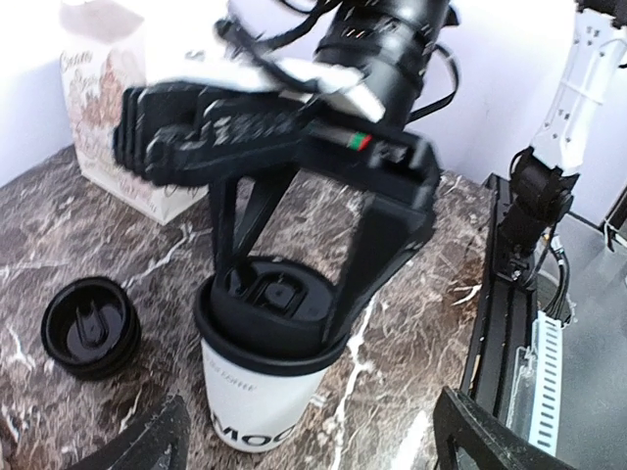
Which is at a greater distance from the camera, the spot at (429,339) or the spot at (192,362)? The spot at (429,339) is further away.
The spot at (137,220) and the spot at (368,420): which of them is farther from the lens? The spot at (137,220) is the farther one.
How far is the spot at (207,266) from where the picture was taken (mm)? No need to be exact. Estimated at 348 mm.
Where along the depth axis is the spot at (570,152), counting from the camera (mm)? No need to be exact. 297 mm or so.
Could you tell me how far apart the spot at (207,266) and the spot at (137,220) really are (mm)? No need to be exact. It's about 123 mm.
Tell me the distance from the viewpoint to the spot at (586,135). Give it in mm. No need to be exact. The depth is 281 mm.
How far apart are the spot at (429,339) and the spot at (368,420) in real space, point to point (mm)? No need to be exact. It's about 109 mm.
